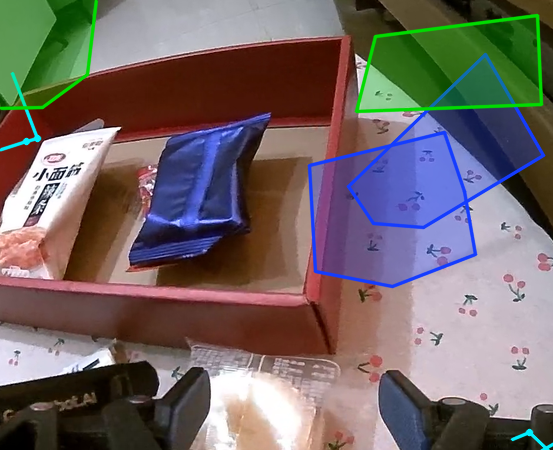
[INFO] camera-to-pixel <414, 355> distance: 203 mm
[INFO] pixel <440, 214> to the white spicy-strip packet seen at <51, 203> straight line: 242 mm
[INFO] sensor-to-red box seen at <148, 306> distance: 186 mm
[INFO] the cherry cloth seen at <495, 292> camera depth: 212 mm
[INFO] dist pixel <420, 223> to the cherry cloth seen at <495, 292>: 61 mm
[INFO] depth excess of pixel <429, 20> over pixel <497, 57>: 80 mm
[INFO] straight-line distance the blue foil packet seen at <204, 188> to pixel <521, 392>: 196 mm
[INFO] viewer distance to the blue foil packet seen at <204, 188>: 239 mm
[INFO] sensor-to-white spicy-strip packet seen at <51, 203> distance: 257 mm
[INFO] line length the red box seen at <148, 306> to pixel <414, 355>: 129 mm
